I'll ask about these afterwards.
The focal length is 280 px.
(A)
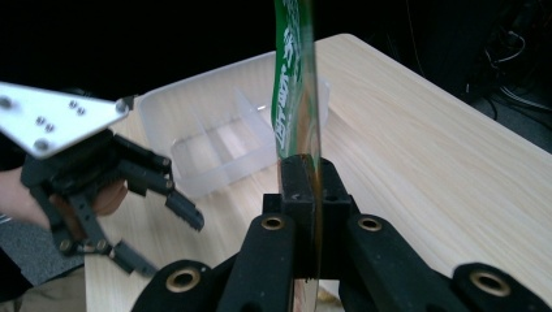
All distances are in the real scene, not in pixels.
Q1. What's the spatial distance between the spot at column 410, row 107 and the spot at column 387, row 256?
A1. approx 480 mm

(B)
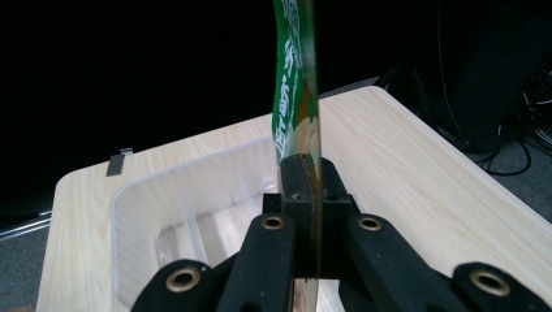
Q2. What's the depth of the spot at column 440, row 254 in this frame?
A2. Roughly 337 mm from the viewpoint.

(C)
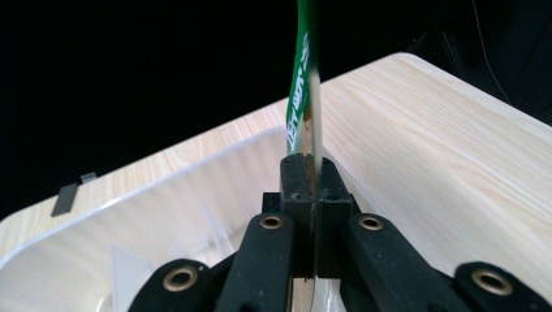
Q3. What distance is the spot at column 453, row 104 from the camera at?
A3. 341 mm from the camera.

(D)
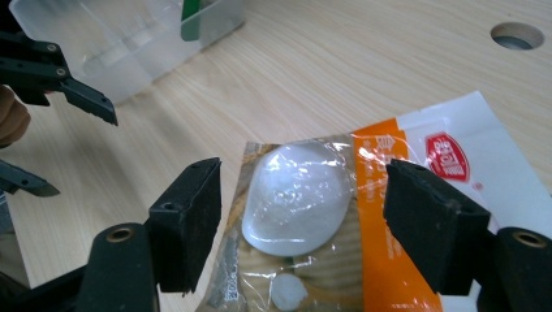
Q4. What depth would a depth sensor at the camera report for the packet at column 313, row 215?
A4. Roughly 195 mm.

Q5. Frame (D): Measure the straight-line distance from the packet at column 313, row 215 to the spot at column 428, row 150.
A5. Looks like 92 mm.

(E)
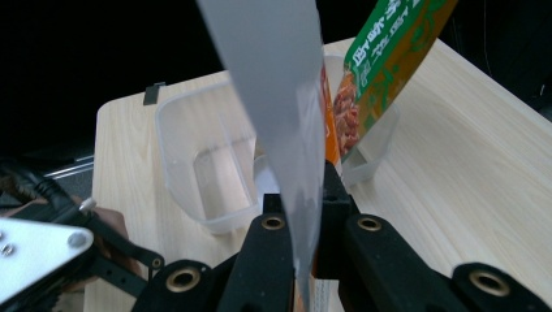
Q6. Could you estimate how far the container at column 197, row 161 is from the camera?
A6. About 373 mm from the camera.

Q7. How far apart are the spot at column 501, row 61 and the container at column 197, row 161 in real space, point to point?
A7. Somewhere around 1362 mm.

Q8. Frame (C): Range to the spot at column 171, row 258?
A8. That's 258 mm.

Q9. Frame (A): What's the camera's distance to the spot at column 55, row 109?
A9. It's 166 mm away.

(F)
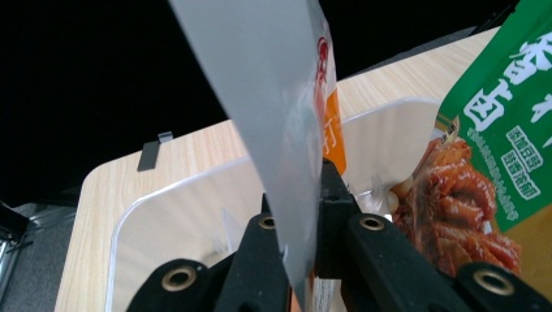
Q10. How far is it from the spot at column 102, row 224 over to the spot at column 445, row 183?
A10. 319 mm or so.

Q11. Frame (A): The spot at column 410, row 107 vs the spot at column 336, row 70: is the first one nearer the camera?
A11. Yep.

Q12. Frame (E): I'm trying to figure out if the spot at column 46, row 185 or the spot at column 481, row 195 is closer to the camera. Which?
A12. The spot at column 46, row 185 is nearer the lens.

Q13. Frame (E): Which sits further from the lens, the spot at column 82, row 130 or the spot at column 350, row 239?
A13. The spot at column 82, row 130 is the farther one.

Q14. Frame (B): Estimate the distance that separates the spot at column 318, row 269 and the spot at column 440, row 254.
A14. It comes to 332 mm.

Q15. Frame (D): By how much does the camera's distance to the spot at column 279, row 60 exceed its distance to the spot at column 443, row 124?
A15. By about 138 mm.

